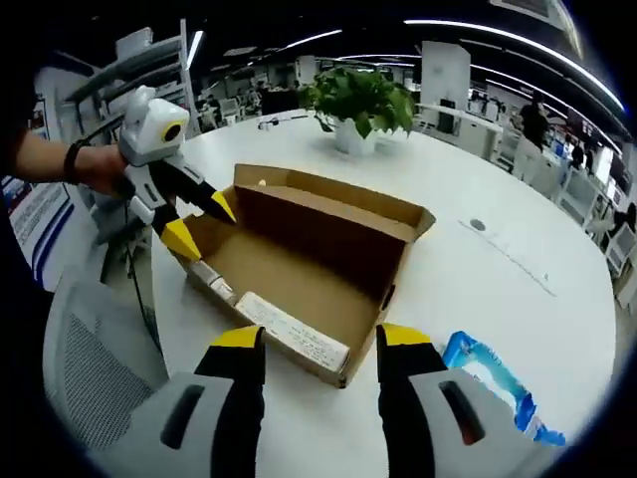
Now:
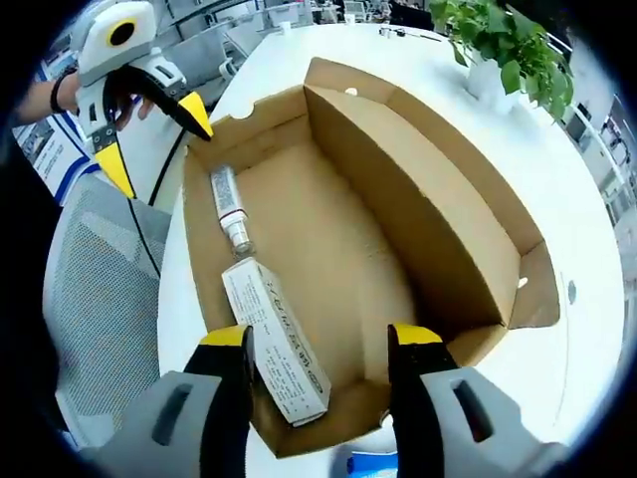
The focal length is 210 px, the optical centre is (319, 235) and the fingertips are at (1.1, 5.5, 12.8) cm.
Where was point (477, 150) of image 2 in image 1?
[363, 189]
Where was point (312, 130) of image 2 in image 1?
[245, 220]
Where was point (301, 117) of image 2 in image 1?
[236, 210]
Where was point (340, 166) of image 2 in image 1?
[275, 236]
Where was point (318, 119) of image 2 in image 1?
[250, 208]
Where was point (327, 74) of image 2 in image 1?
[246, 174]
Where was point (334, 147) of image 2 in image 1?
[267, 223]
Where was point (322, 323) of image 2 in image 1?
[313, 319]
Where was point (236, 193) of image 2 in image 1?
[211, 269]
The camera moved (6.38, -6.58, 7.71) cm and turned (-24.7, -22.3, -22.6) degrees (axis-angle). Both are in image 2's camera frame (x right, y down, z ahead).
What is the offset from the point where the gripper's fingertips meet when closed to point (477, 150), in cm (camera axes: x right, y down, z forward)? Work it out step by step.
In image 1: (363, 189)
Lens distortion: too large to triangulate
Estimated depth ≈ 18.7 cm
Right of the camera ≈ 19.3 cm
Down from the camera ≈ -10.3 cm
From the fingertips = (right, down, depth) − fingertips = (19.3, -10.3, 18.7) − (1.1, 5.5, 12.8) = (18.2, -15.8, 5.9) cm
Would the fingertips close on that exact spot? no
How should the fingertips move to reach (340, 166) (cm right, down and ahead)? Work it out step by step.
In image 1: (275, 236)
Lens distortion: too large to triangulate
Estimated depth ≈ 23.2 cm
Right of the camera ≈ 2.5 cm
Down from the camera ≈ -7.9 cm
From the fingertips = (right, down, depth) − fingertips = (2.5, -7.9, 23.2) − (1.1, 5.5, 12.8) = (1.4, -13.4, 10.4) cm
Would the fingertips close on that exact spot? no
